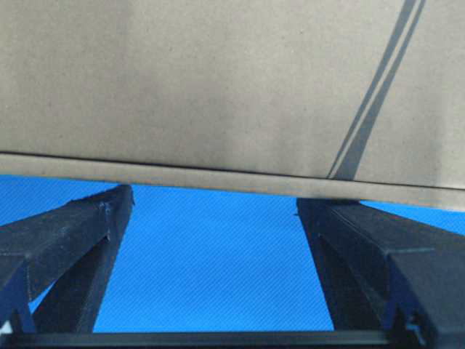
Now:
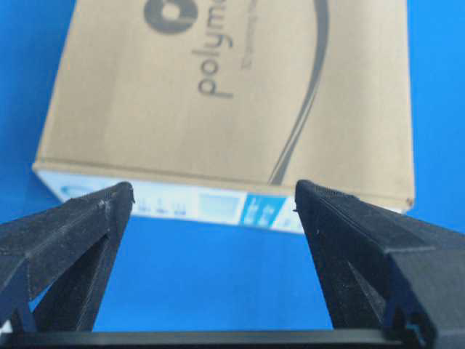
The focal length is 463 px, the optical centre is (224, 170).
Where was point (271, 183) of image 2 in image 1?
[335, 174]
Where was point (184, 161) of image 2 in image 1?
[166, 134]
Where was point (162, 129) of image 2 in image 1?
[116, 68]
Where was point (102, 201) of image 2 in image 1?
on the gripper
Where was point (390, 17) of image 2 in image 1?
out of view
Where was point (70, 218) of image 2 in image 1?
on the gripper
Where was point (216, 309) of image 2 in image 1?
[238, 302]
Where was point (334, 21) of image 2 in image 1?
out of view
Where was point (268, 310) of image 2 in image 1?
[313, 301]
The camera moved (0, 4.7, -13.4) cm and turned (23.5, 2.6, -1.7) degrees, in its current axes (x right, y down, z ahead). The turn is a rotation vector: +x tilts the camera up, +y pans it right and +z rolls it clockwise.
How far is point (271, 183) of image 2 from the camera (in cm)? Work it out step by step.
Match in image 1: (335, 174)
Lens distortion: small
Corrected for the turn = (335, 174) rotated by (-23.5, -2.6, 1.7) degrees = (319, 378)
Parallax in y = 378 - 183 = 195 px
Pixels from centre = 378 - 170 = 208 px
Depth = (focal length * move down - pixels from centre * move ahead) / parallax = (463 * 4.7 - 208 * (-13.4)) / 195 = (2176.1 - (-2787.2)) / 195 = 4963.3 / 195 = 25.5 cm
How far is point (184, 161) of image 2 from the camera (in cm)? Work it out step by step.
Match in image 1: (166, 134)
Lens distortion: small
Corrected for the turn = (166, 134) rotated by (-23.5, -2.6, 1.7) degrees = (139, 328)
Parallax in y = 328 - 161 = 167 px
Pixels from centre = 328 - 170 = 158 px
Depth = (focal length * move down - pixels from centre * move ahead) / parallax = (463 * 4.7 - 158 * (-13.4)) / 167 = (2176.1 - (-2117.2)) / 167 = 4293.3 / 167 = 25.7 cm
